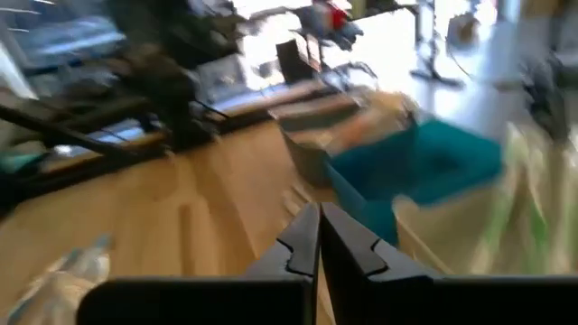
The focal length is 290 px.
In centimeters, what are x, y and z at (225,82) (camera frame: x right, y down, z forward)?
(-85.9, -98.5, 361.2)

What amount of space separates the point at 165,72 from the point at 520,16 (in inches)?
199.75

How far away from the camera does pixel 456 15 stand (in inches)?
144.42

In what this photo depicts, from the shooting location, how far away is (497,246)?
0.248 m

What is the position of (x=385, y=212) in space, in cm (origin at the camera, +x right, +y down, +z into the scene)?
(8.8, 4.9, 28.6)

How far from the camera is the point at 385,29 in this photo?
343.9 cm

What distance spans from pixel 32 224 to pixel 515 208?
0.693 meters

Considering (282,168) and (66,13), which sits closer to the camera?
(282,168)

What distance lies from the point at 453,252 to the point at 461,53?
4.044 metres

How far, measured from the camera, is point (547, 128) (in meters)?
1.466

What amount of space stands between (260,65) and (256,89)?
0.304m

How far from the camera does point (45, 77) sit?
115.01 inches

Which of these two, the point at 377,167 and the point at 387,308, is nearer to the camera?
the point at 387,308

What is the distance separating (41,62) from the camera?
113.25 inches

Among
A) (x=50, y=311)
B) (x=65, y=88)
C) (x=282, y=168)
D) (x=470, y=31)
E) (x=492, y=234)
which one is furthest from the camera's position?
(x=470, y=31)

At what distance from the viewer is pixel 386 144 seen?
1.344ft

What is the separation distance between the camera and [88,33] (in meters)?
2.905

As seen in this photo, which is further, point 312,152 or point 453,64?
point 453,64

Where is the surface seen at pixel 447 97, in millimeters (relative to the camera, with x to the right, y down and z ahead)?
(1371, -587, 2616)

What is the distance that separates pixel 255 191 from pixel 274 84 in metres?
3.398

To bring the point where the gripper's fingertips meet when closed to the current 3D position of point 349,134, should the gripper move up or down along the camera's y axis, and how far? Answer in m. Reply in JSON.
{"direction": "up", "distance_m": 0.063}

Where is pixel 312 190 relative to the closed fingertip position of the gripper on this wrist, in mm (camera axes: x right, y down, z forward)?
(15, 23, 326)

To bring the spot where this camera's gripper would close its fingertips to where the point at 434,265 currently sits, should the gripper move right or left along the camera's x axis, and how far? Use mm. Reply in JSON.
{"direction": "right", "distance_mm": 91}

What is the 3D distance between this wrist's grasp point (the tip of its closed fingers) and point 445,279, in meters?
0.075

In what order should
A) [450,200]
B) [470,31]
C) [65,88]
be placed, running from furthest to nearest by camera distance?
1. [470,31]
2. [65,88]
3. [450,200]

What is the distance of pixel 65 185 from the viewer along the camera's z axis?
1.963 ft

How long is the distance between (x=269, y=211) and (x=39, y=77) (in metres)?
3.666
